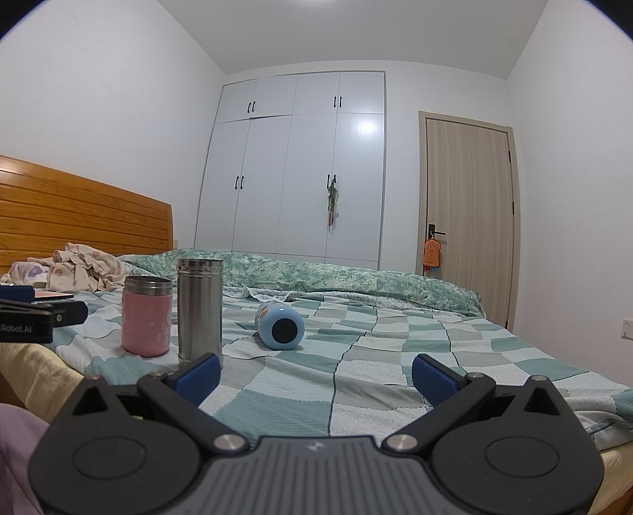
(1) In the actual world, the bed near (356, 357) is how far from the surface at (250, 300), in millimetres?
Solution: About 712 mm
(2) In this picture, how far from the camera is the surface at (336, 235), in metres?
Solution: About 2.376 m
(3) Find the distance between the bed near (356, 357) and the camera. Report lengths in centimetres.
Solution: About 49.1 cm
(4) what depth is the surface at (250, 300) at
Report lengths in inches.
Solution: About 44.0 in
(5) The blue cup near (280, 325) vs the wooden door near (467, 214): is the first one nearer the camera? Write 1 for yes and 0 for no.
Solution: 1
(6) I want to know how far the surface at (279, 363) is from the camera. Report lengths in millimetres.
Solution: About 385 mm
